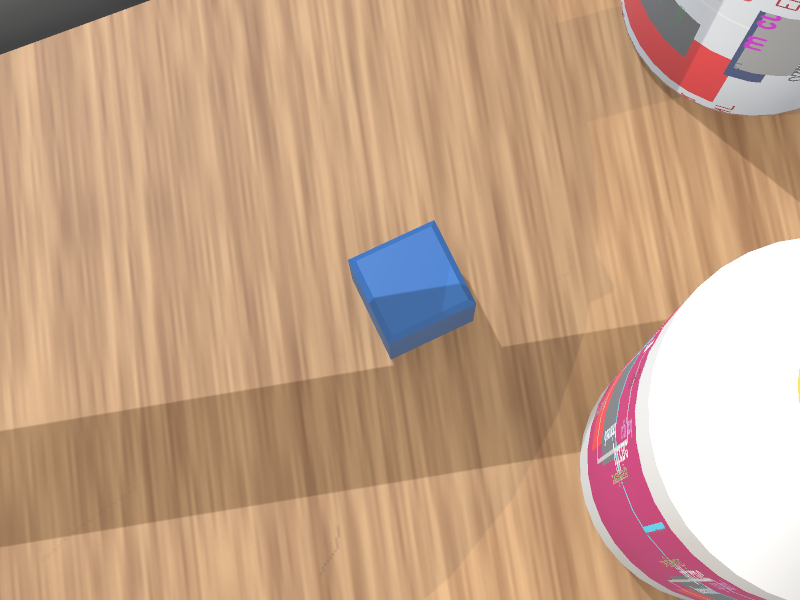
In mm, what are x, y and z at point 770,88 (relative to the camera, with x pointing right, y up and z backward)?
(89, 51, -306)

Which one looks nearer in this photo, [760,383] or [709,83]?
[760,383]

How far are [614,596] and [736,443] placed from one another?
0.113 meters

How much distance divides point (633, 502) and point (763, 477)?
5.1cm

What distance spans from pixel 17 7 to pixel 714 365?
12.6cm

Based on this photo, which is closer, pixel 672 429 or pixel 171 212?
pixel 672 429

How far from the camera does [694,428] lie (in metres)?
0.207

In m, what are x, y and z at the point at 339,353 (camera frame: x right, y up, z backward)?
(-0.015, -0.013, -0.317)

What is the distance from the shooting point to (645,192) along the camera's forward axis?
1.065ft

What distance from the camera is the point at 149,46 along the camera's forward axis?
336 mm

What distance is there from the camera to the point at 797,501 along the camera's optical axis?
0.641 ft

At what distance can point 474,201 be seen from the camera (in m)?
0.325

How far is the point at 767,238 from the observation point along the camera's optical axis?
32.2 cm

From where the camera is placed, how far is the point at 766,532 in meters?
0.202

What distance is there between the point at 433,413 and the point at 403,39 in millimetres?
99

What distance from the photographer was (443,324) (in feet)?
0.994

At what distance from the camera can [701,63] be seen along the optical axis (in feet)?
0.999

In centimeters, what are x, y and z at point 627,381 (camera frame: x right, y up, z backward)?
(4.5, -1.6, -25.1)

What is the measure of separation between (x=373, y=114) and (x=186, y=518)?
113 mm

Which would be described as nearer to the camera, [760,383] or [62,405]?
[760,383]

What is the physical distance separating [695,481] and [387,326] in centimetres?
10.4
